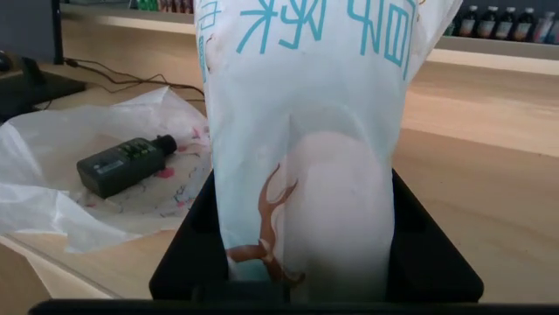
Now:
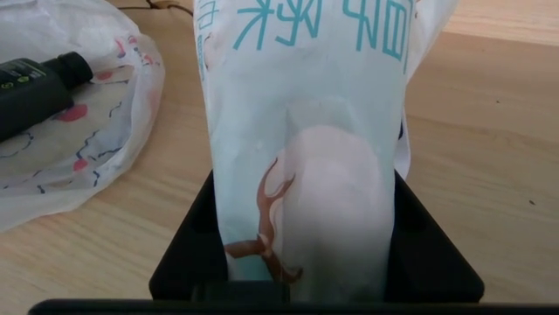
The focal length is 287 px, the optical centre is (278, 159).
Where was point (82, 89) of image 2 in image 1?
[169, 157]
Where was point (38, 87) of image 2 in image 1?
[151, 156]
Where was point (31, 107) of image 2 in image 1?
[145, 167]
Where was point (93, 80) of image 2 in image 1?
[175, 152]
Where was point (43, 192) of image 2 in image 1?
[163, 216]
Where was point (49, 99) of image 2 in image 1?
[154, 162]
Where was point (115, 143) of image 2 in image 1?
[196, 192]
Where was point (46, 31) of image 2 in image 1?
[149, 120]
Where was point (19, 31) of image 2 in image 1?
[133, 119]
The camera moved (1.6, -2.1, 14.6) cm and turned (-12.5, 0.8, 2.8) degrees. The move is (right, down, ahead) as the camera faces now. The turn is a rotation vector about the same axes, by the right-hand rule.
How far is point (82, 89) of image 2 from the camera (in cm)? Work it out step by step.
Same point in image 1: (169, 157)
Lens distortion: small
With the camera's turn undone = (169, 157) rotated by (12.5, -0.8, -2.8) degrees = (160, 99)
Disparity in x = 160 - 82 = 78 px
Pixels from centre = 160 - 278 = -118 px
Depth = (focal length * move right - pixels from centre * move ahead) / disparity = (287 * 1.6 - (-118) * 14.6) / 78 = (459.2 - (-1722.8)) / 78 = 2182 / 78 = 28.0 cm
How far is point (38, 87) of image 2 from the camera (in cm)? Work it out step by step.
Same point in image 1: (151, 156)
Lens distortion: small
With the camera's turn undone = (151, 156) rotated by (12.5, -0.8, -2.8) degrees = (141, 99)
Disparity in x = 141 - 38 = 103 px
Pixels from centre = 141 - 278 = -137 px
Depth = (focal length * move right - pixels from centre * move ahead) / disparity = (287 * 1.6 - (-137) * 14.6) / 103 = (459.2 - (-2000.2)) / 103 = 2459.4 / 103 = 23.9 cm
